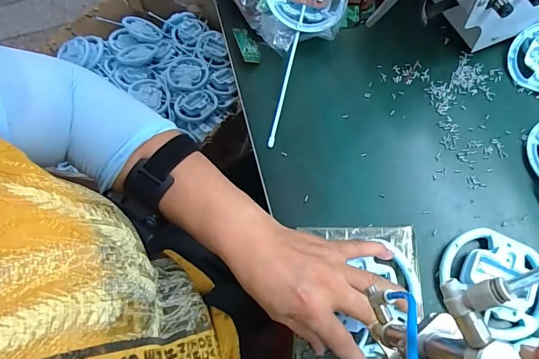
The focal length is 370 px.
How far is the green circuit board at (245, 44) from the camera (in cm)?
50.6
